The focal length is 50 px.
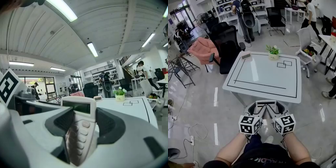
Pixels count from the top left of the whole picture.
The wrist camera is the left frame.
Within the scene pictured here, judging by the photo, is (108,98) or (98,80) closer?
(108,98)

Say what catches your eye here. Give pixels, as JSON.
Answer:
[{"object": "calculator", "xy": [79, 131]}]

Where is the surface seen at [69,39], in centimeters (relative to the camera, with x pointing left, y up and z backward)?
(55.8, 163.3, -141.2)

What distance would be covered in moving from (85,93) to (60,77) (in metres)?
4.121

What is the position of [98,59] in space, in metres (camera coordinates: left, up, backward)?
(-1.160, 1.940, -3.650)

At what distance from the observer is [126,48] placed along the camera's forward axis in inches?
85.73

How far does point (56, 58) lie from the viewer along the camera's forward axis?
2.349 meters

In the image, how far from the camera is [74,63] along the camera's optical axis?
3.432 meters

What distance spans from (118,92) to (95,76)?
3.005 meters

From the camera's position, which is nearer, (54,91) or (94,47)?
(94,47)

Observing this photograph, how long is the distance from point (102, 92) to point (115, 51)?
9.405ft

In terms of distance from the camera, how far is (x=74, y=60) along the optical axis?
9.928 feet

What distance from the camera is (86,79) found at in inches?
172.42

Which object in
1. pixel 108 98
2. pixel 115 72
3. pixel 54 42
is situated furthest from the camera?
pixel 115 72

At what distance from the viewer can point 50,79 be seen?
13.660 ft

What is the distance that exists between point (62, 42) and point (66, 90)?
4.239 meters

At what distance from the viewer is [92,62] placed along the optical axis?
12.443 feet

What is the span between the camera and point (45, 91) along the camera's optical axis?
364.8 cm
